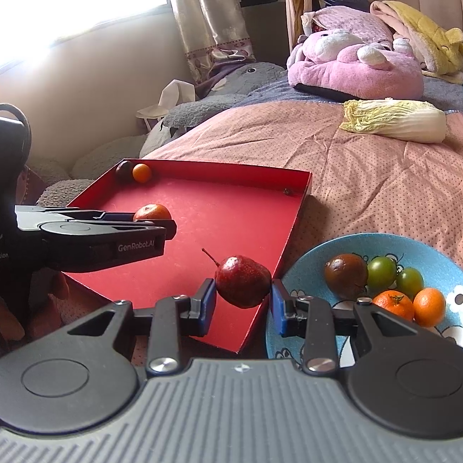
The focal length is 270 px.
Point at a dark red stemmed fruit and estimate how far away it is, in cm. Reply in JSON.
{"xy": [242, 280], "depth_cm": 13.5}
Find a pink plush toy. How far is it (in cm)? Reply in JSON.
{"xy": [333, 60], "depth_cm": 56.6}
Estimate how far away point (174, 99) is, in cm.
119.9
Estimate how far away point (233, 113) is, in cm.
58.9
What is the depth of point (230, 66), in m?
1.313
